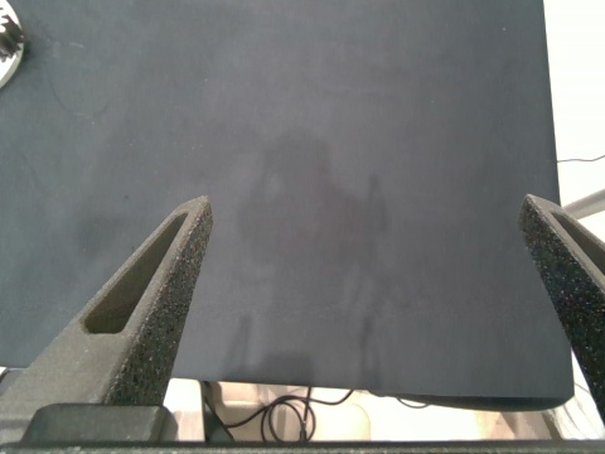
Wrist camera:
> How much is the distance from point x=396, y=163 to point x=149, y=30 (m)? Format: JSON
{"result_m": 0.27}
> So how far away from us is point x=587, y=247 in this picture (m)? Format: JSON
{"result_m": 0.10}
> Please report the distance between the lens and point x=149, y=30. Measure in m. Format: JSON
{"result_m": 0.40}
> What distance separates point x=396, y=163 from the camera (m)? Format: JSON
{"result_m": 0.38}
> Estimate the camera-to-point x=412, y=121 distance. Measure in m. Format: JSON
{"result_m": 0.39}
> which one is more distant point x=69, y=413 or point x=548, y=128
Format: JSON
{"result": "point x=548, y=128"}
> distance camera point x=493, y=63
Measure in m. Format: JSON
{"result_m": 0.42}
